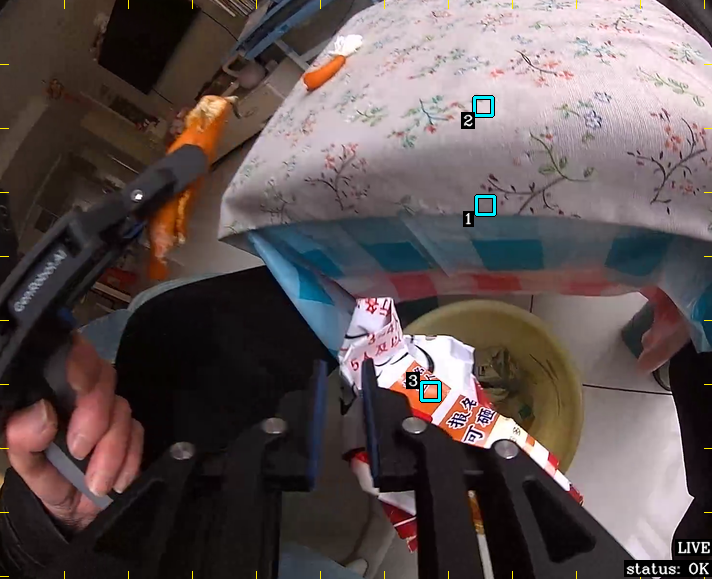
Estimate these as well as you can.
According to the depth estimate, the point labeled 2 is 12.2cm from the camera.
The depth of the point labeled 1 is 13.9cm.
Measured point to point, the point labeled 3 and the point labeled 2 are 14.1cm apart.
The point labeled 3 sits 11.9cm from the camera.
